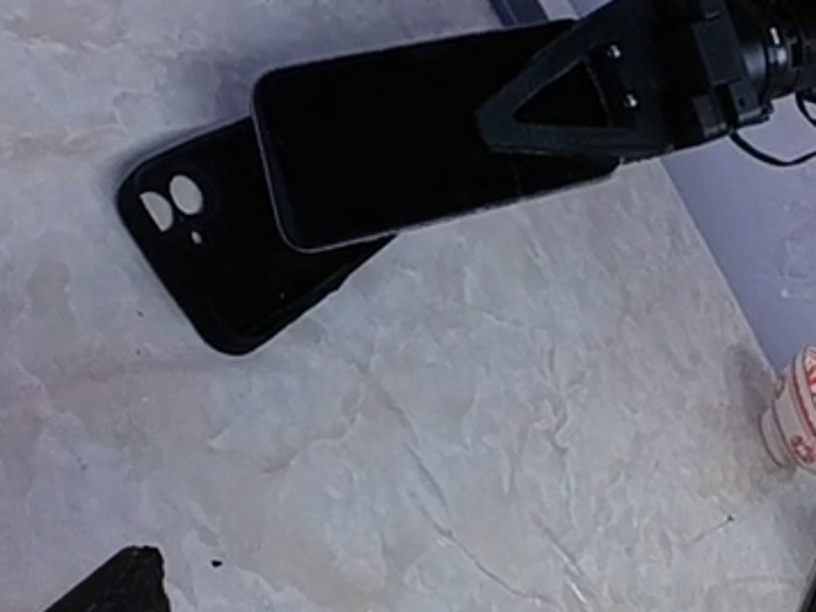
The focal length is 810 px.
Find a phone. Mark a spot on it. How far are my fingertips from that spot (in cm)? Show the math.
Where the fingertips would meet: at (510, 595), depth ≈ 9.4 cm
Phone: at (373, 149), depth ≈ 30.2 cm
Forward = object depth - fingertip depth = 30.2 - 9.4 = 20.8 cm
Right of the fingertips ≈ -4.9 cm
Down from the fingertips ≈ -6.8 cm
Total distance = √(forward² + right² + down²) = √(20.8² + (-4.9)² + (-6.8)²) = 22.4 cm
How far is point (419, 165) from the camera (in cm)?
30.7
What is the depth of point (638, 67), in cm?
32.2
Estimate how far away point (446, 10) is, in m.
0.555
